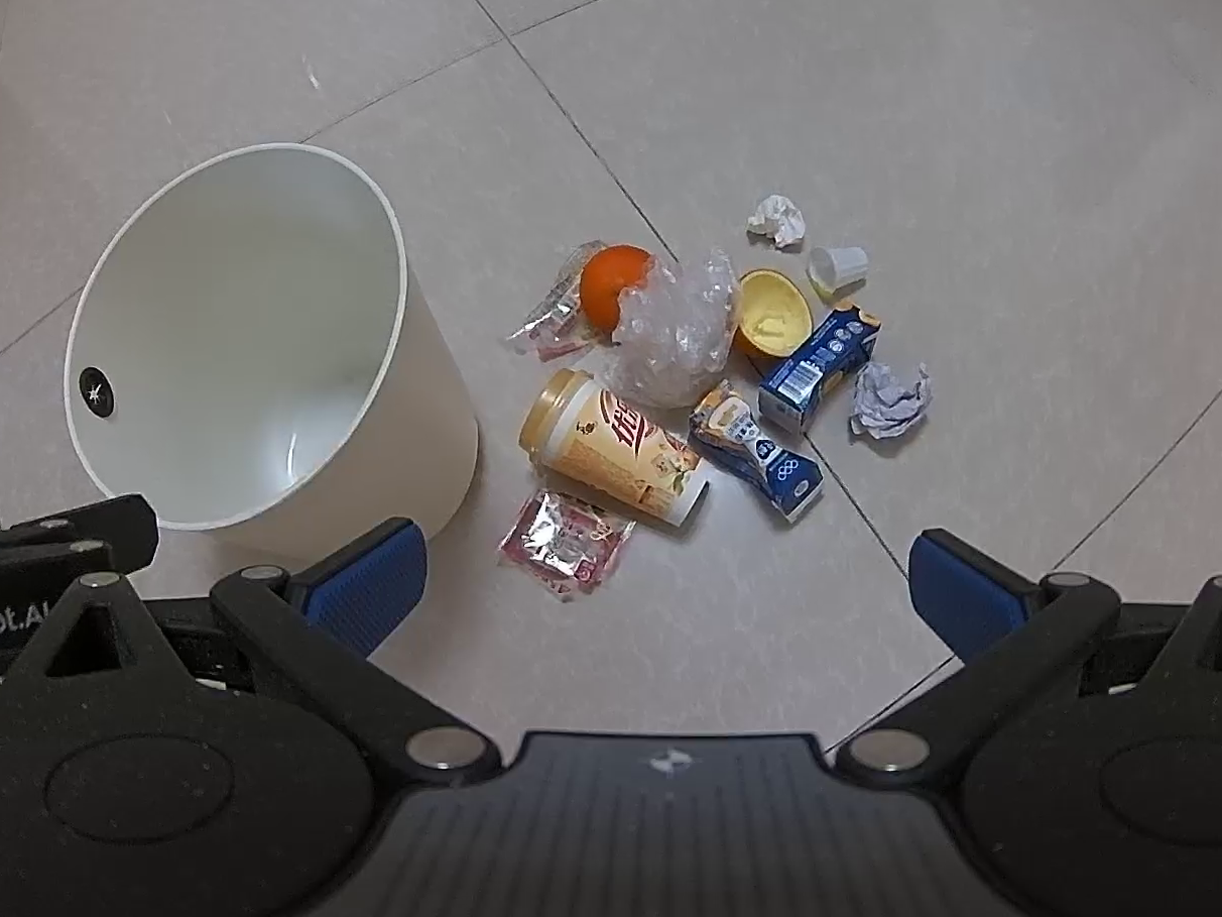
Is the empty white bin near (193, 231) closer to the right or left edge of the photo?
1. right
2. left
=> 2.
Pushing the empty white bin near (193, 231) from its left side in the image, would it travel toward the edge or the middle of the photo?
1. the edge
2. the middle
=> 2.
